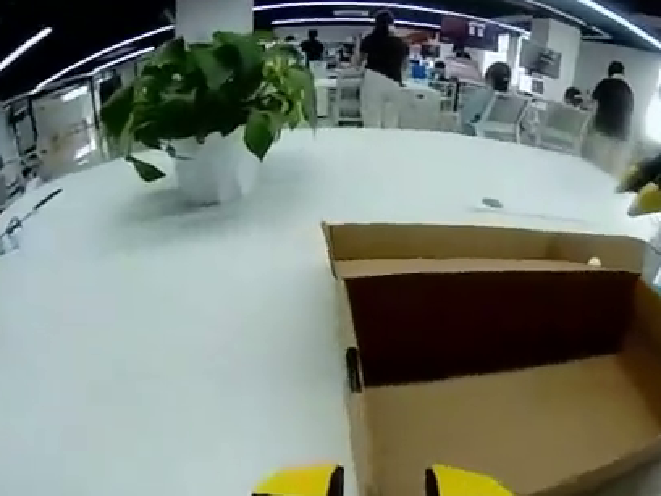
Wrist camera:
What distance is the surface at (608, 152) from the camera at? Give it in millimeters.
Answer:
2526
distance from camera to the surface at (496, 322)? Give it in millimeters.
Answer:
248
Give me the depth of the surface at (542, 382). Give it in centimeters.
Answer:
23
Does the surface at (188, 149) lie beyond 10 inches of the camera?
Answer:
yes
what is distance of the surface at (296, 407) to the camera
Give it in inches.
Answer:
9
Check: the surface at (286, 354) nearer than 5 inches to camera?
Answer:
no
